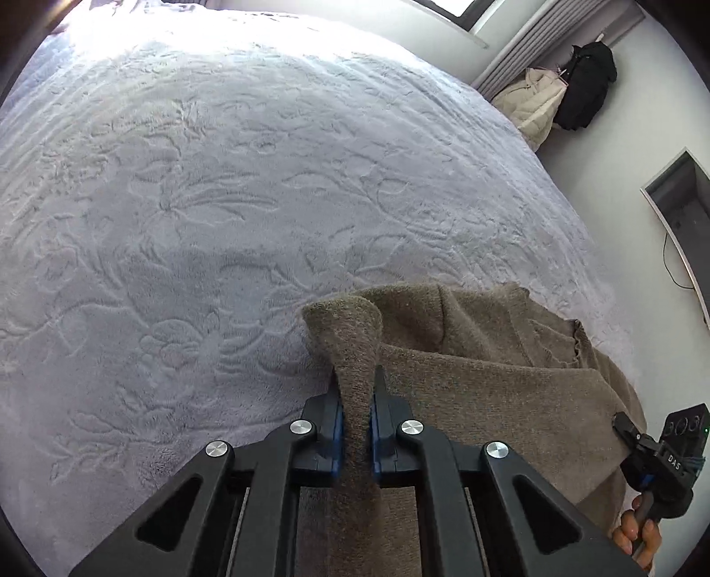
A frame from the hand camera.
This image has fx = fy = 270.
Operator: Depth of the spot at pixel (x=387, y=297) from the viewer?
Robot: 14.2 centimeters
Operator: Where in the image do you see the brown sweater, and how far from the camera (in centimetres)?
Robot: (x=497, y=391), 14.8 centimeters
